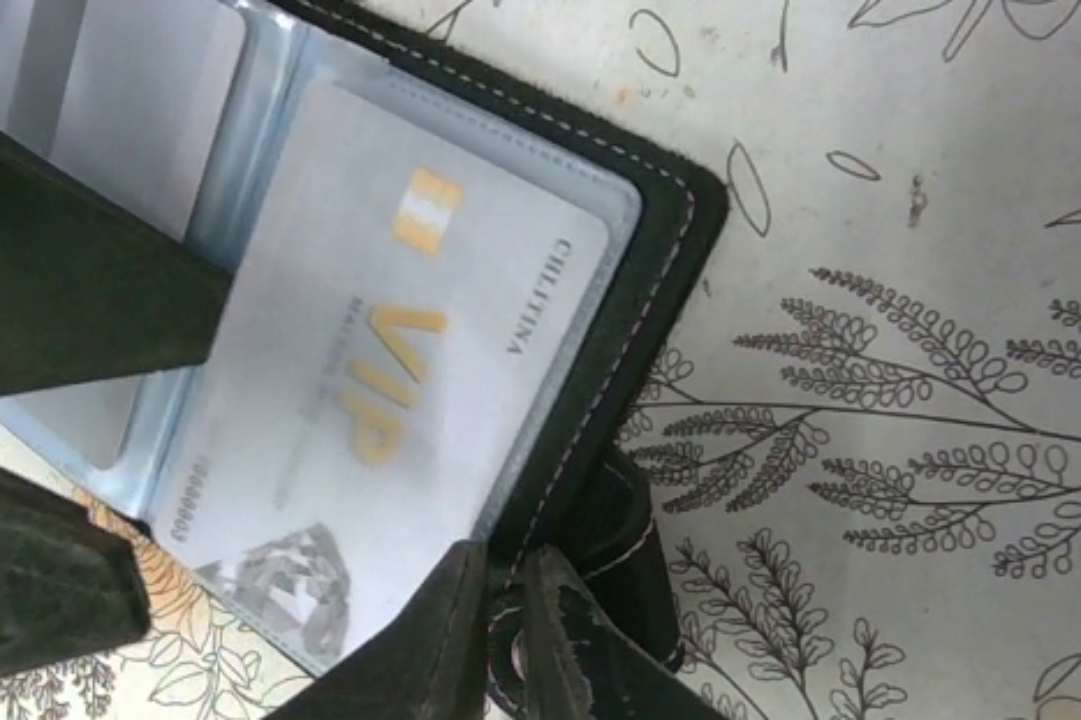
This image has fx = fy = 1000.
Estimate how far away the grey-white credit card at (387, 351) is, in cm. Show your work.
Actual size ≈ 8.6 cm
Opposite edges: (278, 640), (465, 148)
Size in the image = √((465 - 278)² + (640 - 148)²) = 526 px
Depth = focal length · actual size / size in the image = 1000 · 8.6 / 526 = 16.3 cm
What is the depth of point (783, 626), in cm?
14.0
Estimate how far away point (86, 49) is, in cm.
17.8
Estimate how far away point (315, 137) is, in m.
0.16
